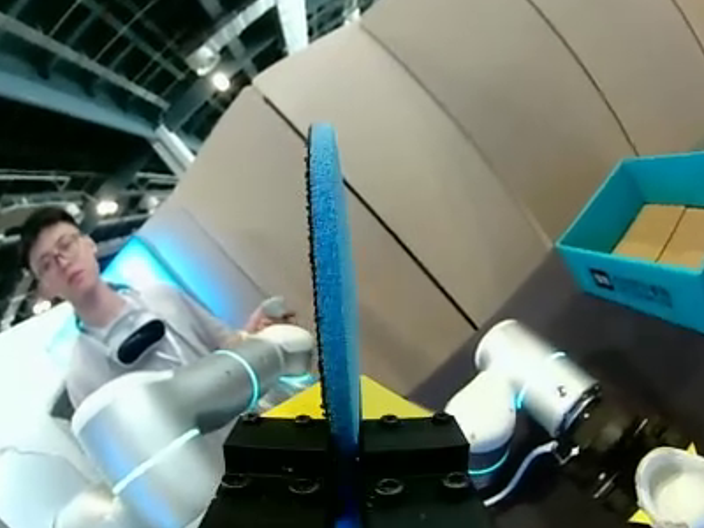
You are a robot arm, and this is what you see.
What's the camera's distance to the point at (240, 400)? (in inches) The z-distance from the camera to the point at (240, 400) is 17.6 inches.
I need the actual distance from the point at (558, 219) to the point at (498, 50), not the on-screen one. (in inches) The Euclidean distance from the point at (558, 219) to the point at (498, 50) measures 38.7 inches.
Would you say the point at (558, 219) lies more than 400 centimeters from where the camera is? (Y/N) N
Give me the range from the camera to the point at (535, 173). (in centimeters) Seen from the camera, the point at (535, 173) lies at a depth of 178.7 centimeters.
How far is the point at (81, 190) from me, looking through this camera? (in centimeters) In this image, the depth of the point at (81, 190) is roughly 561.4 centimeters.
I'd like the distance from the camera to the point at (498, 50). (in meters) The camera sees the point at (498, 50) at a depth of 1.557 meters.
